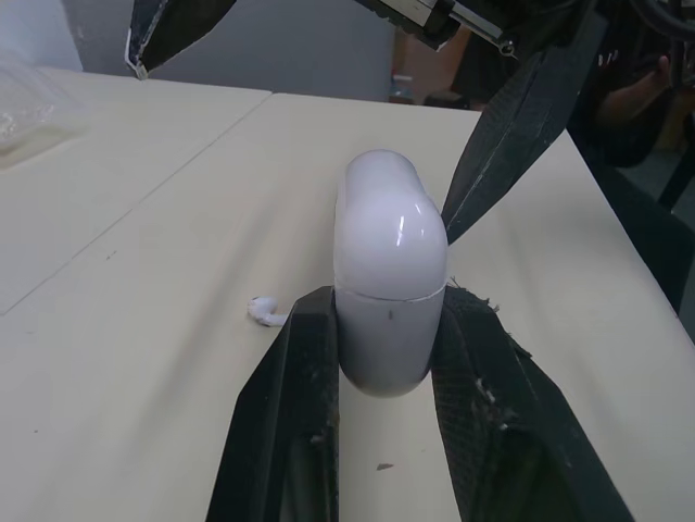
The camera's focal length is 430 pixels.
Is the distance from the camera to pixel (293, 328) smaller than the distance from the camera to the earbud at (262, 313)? yes
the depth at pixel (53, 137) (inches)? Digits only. 17.3
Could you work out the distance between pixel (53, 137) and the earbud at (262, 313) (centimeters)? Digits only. 36.3
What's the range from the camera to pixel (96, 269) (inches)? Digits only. 10.8
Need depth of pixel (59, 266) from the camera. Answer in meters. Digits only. 0.277
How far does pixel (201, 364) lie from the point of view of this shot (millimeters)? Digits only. 219
